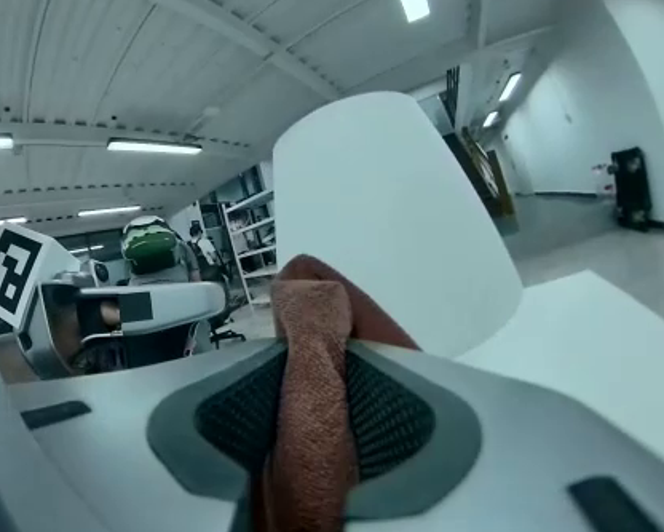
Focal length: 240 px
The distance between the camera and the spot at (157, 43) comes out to 3.8 ft.
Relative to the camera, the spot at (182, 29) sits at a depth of 3.7 ft.
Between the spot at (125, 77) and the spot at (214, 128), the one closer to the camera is the spot at (125, 77).
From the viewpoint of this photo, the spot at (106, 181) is 9.4 ft away.
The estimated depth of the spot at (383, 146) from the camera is 0.5 ft.
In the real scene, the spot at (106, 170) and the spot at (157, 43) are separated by 8.2 ft, point to point.
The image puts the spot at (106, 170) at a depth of 8.5 ft.
